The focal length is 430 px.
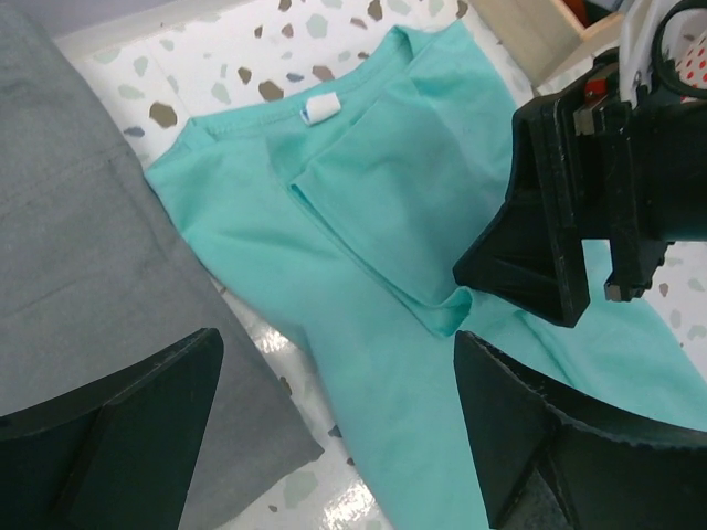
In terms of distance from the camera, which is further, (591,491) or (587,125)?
(587,125)

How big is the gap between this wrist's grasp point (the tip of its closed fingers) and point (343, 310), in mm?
110

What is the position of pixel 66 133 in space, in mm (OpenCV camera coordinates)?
(-156, -72, 226)

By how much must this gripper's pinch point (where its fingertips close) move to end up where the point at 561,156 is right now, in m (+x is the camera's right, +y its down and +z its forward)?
(0.083, -0.066, 0.010)

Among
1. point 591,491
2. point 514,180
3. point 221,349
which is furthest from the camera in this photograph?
point 514,180

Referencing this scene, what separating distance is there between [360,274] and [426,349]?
0.204 feet

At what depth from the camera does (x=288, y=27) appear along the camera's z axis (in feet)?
0.999

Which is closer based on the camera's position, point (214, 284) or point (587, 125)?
point (587, 125)

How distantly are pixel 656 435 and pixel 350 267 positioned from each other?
0.208 metres

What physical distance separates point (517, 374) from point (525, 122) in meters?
0.104

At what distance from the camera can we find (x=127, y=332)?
22.0 cm

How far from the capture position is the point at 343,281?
262 millimetres

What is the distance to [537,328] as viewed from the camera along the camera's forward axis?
28.2 centimetres

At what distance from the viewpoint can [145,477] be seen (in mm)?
94

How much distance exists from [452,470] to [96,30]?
1.150 ft

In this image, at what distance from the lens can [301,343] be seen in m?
0.254

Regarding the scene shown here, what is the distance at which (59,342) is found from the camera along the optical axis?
0.212m

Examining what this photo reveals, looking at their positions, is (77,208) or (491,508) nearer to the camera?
(491,508)

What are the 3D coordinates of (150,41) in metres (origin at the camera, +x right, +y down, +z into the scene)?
(-0.137, -0.148, 0.278)

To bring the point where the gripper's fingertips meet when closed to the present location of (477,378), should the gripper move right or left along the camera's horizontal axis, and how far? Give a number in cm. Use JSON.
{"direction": "right", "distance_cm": 4.1}

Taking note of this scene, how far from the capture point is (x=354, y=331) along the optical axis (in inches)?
10.16

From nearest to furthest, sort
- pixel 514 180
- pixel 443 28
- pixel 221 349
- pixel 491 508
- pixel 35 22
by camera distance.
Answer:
1. pixel 491 508
2. pixel 221 349
3. pixel 514 180
4. pixel 35 22
5. pixel 443 28

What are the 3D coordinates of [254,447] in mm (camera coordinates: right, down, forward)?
(-55, 93, 221)

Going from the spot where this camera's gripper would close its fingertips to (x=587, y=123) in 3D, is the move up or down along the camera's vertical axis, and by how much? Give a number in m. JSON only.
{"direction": "up", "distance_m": 0.077}

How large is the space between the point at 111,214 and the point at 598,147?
23.8cm

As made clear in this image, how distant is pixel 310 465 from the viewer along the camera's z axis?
244 mm

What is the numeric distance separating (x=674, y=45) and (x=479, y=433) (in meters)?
0.160
